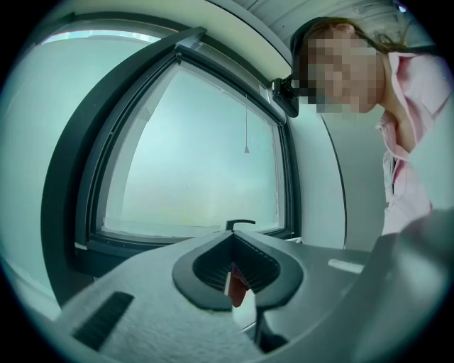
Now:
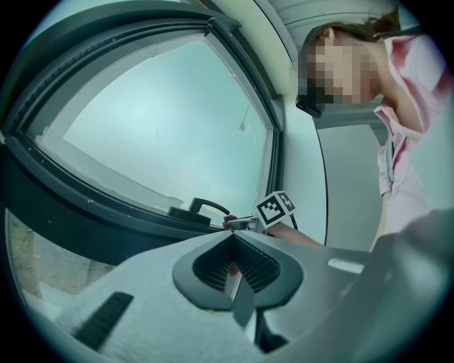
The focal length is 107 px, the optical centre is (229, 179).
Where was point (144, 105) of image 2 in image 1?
[166, 170]
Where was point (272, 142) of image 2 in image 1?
[279, 138]
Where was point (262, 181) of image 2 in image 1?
[279, 181]
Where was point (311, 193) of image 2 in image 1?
[326, 181]
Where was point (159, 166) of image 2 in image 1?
[196, 209]
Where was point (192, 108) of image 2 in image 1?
[201, 151]
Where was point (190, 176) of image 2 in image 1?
[218, 206]
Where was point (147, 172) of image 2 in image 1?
[190, 216]
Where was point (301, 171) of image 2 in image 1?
[313, 161]
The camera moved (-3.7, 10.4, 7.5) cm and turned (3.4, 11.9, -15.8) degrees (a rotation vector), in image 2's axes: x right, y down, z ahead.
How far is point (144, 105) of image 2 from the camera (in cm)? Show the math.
Same point in image 1: (166, 170)
Lens distortion: too large to triangulate
Estimated depth: about 18.4 cm
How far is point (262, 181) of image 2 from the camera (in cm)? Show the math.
Same point in image 1: (279, 181)
Lens distortion: small
With the camera's turn undone = (279, 181) rotated by (-3.4, -11.9, 15.8) degrees = (251, 197)
Shift in y = 197 - 181 = 16 px
Pixels from centre = 197 - 179 = 18 px
Depth = (focal length * move down - pixels from centre * move ahead) / shift = (107 * 10.4 - 18 * 7.5) / 16 = (1112.8 - 135) / 16 = 977.8 / 16 = 61.1 cm
